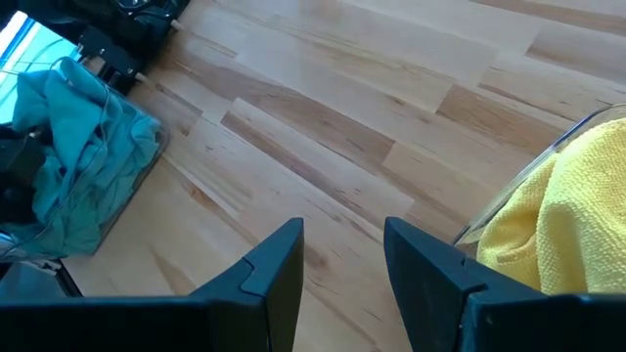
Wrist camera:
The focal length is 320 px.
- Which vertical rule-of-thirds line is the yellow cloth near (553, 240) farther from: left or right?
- Left.
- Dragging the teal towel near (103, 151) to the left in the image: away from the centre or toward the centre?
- Away from the centre.
